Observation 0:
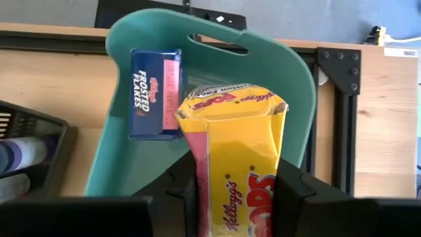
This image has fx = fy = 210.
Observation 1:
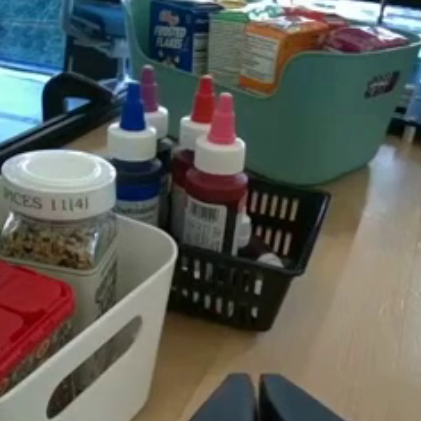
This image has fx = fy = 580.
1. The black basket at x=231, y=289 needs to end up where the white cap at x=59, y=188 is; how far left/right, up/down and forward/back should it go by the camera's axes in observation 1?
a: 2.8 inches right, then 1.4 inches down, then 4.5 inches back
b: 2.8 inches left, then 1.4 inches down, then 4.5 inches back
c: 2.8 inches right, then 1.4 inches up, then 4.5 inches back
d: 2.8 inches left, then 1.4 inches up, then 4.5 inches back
d: 2.8 inches left, then 1.4 inches up, then 4.5 inches back
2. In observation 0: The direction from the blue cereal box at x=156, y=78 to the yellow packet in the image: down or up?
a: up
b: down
b: down
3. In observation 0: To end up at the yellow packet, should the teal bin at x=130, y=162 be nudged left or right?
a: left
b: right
b: right
